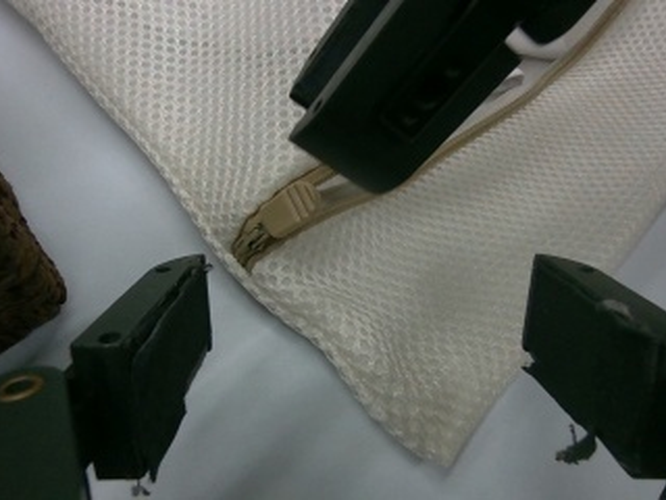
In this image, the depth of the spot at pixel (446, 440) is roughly 0.110 m.
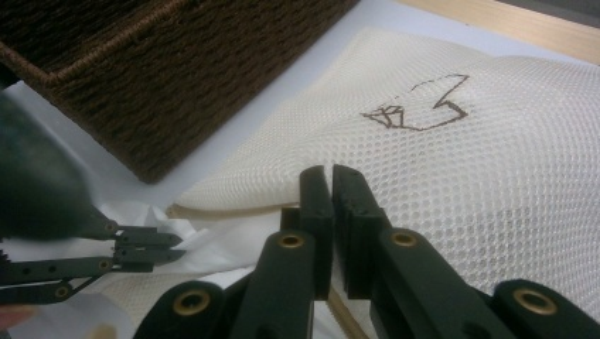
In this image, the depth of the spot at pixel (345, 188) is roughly 0.090 m.
